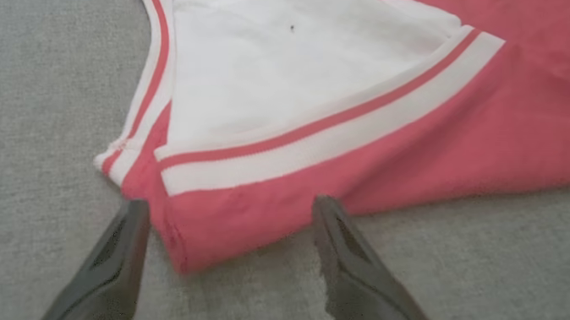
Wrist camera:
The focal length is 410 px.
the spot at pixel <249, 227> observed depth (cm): 11.6
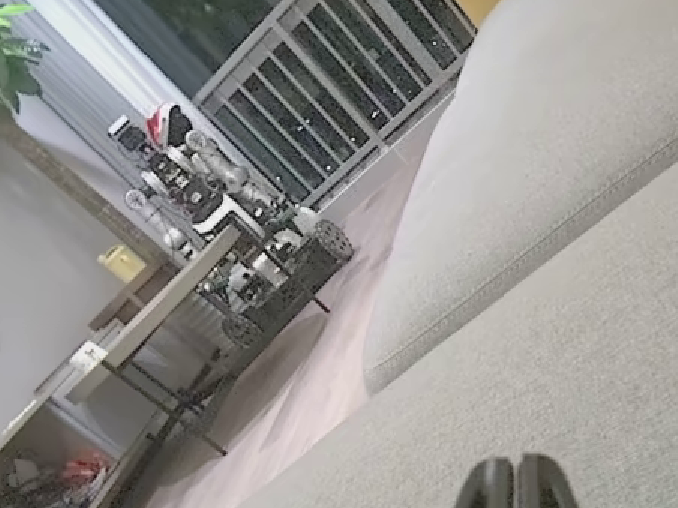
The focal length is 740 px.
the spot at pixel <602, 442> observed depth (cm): 26.5
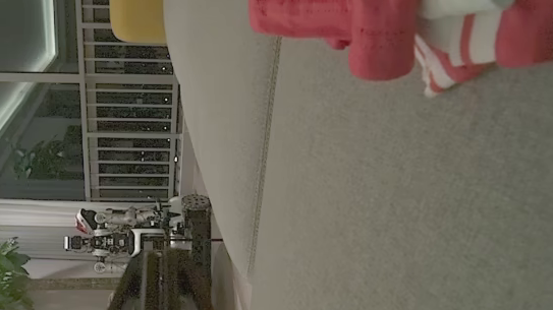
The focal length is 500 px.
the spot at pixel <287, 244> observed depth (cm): 37.8
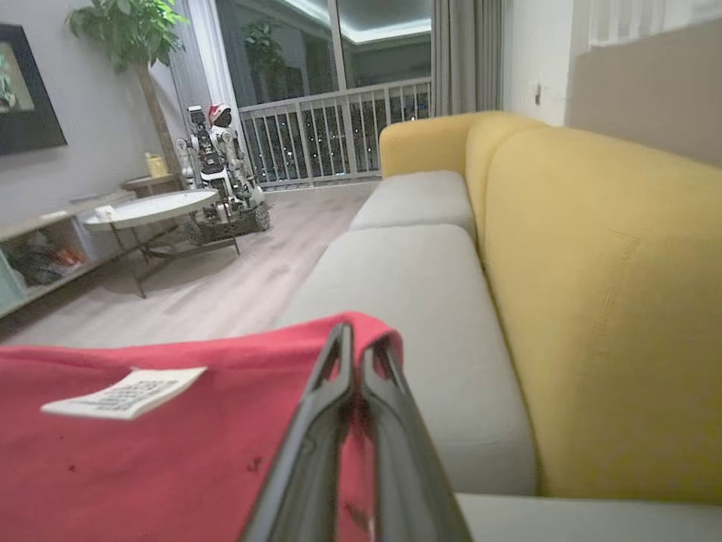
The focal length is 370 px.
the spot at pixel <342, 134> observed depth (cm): 384.1
